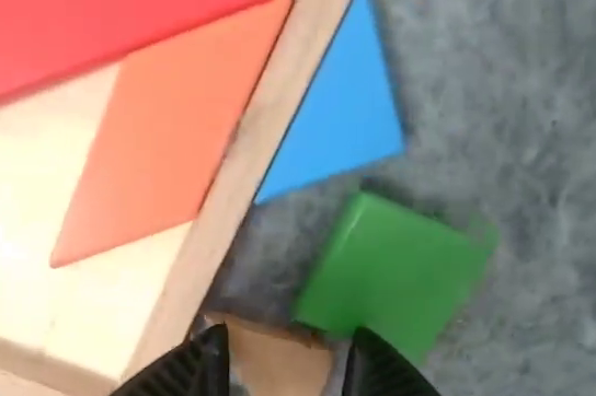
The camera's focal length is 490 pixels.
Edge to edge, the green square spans 36 millimetres.
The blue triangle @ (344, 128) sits 104 millimetres from the camera.
